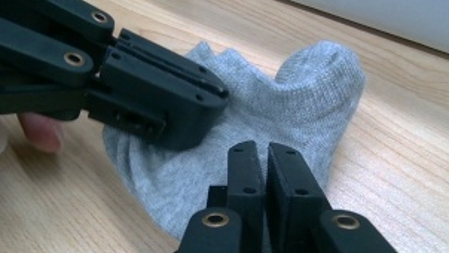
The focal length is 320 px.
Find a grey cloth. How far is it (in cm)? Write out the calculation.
Pixel: (290, 110)
Opposite edges: (116, 167), (363, 78)
Size in the image = sqrt((363 - 116)^2 + (167 - 78)^2) = 263 px
Physical size ≈ 8.3 cm
Depth = focal length * physical size / size in the image = 320 * 8.3 / 263 = 10.1 cm
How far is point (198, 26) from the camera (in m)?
0.189
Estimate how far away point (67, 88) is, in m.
0.088
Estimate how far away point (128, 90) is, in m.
0.098
